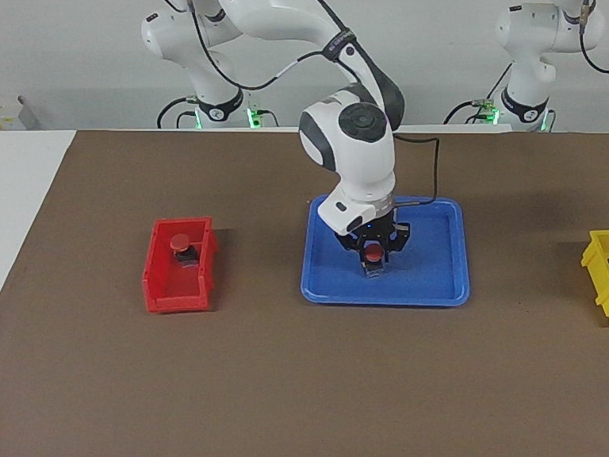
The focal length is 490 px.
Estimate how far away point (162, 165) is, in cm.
116.8
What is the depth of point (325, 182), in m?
1.146
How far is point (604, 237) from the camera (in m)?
0.978
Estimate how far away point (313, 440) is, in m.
0.820
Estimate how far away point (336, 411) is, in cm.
84.7
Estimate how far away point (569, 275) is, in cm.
100.7
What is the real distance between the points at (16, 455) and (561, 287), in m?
1.019
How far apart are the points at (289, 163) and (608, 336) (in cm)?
78.6
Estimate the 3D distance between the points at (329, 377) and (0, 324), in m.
0.637
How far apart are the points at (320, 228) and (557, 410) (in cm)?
57.8
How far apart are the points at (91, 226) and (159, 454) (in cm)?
52.5
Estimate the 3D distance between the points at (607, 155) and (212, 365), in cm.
103.0
